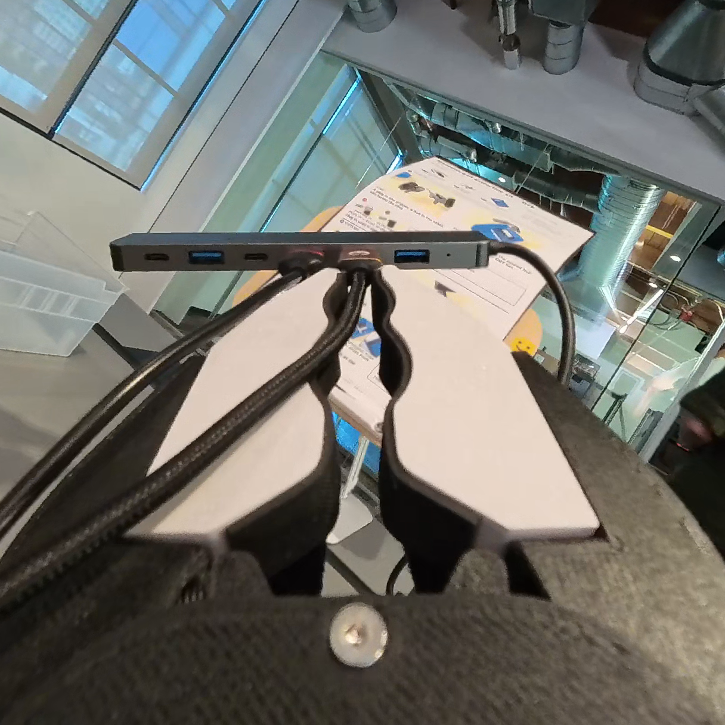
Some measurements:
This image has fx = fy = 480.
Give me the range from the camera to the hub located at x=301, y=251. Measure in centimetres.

16.6 centimetres

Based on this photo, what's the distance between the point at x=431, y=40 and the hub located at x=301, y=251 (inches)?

144.1 inches

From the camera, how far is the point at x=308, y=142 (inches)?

176.2 inches

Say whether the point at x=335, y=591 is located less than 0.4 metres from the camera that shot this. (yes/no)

no

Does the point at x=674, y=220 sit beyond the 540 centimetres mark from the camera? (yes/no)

no

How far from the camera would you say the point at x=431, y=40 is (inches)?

120.0 inches

